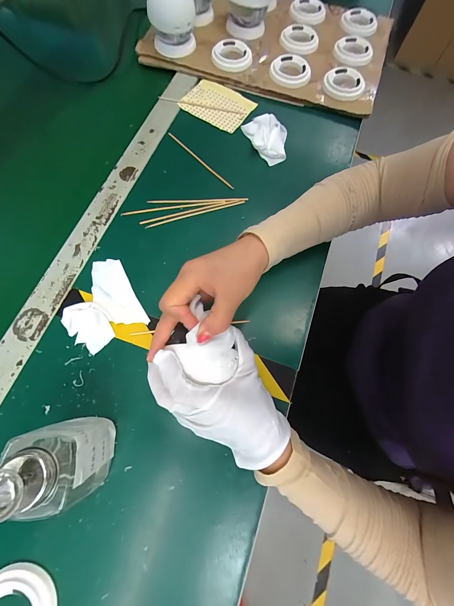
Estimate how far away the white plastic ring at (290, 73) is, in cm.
44.9
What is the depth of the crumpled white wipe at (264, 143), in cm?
41.3
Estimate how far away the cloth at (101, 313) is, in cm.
31.2
